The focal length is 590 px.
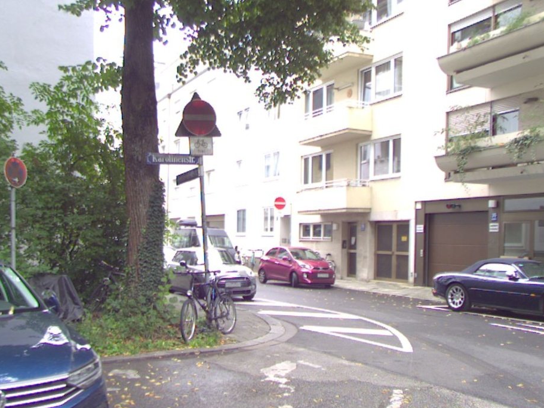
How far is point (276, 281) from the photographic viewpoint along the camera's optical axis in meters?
24.2

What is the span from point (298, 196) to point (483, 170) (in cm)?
991

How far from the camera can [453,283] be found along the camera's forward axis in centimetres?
1452

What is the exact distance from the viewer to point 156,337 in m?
8.75

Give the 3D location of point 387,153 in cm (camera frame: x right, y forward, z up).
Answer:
(482, 2571, 199)

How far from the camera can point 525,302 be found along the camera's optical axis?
12.9m

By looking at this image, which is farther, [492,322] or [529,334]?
[492,322]

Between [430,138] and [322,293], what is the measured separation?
6.67 meters

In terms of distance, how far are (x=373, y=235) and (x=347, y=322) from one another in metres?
12.3

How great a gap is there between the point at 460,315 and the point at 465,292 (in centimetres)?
173

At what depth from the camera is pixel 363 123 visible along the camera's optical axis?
2306cm

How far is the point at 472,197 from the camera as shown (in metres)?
19.1

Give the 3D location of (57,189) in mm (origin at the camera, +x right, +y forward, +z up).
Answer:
(-4227, 11413, 283)

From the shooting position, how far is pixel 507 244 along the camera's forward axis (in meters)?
18.0

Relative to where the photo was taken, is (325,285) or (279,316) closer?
(279,316)

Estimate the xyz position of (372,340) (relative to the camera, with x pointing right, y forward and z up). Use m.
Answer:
(1.57, 9.35, -2.06)

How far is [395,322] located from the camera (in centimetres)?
1134

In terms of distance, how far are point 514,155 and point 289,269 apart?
8.92 meters

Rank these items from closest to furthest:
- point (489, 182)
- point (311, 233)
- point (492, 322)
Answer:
point (492, 322) < point (489, 182) < point (311, 233)

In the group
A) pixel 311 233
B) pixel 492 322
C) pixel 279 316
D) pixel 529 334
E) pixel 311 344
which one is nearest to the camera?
pixel 311 344

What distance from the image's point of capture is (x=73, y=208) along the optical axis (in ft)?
40.7

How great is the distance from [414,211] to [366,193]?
235 centimetres

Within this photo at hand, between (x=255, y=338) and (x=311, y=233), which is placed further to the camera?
(x=311, y=233)
